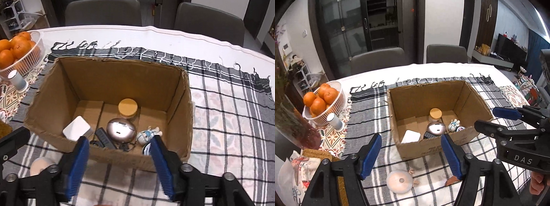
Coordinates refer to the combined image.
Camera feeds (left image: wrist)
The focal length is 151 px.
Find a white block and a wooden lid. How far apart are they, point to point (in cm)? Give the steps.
White block: pixel (77, 128), depth ≈ 30.5 cm
Wooden lid: pixel (128, 107), depth ≈ 31.3 cm
Difference across the image ≈ 11.6 cm
Depth difference = 31.3 - 30.5 = 0.8 cm
Total distance = √(difference across the image² + depth difference²) = √(11.6² + 0.8²) = 11.6 cm
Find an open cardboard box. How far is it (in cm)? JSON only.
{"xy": [117, 76], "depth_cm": 27.8}
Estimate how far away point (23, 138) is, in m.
0.118
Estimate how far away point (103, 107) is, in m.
0.363
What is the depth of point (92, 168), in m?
0.290
